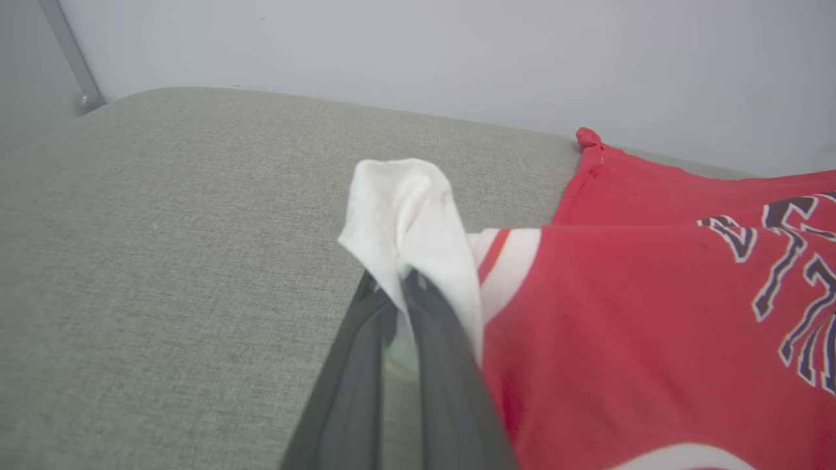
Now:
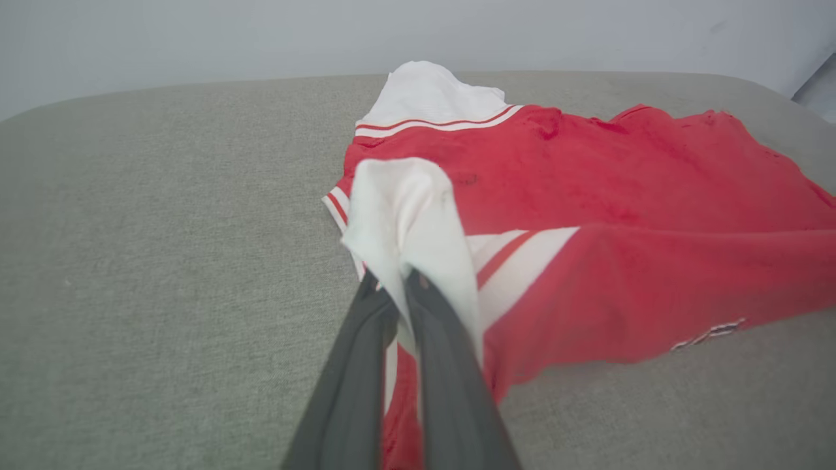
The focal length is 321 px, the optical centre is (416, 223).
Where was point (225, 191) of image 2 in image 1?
[311, 185]
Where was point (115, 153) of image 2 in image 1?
[229, 132]
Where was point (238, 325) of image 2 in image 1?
[290, 306]
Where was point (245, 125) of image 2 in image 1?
[343, 135]
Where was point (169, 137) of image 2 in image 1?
[277, 131]
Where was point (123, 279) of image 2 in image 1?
[203, 235]
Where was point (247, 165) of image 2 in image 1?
[337, 168]
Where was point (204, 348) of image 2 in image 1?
[254, 318]
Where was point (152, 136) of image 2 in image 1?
[263, 126]
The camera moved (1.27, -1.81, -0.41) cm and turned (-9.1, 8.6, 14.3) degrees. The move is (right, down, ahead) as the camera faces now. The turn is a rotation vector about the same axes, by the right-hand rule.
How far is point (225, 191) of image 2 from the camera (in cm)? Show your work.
Same point in image 1: (311, 185)
Lens distortion: small
Corrected for the turn = (311, 185) rotated by (9.1, -8.6, -14.3) degrees = (238, 164)
Shift in y = 164 - 191 = -27 px
Pixels from centre = 164 - 223 = -59 px
Depth = (focal length * move down - pixels from centre * move ahead) / shift = (321 * (-1.81) - (-59) * (-0.41)) / (-27) = (-581.01 - 24.19) / (-27) = -605.2 / (-27) = 22.4 cm
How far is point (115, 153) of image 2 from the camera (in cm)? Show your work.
Same point in image 1: (229, 132)
Lens distortion: too large to triangulate
Estimated depth ≈ 25.0 cm
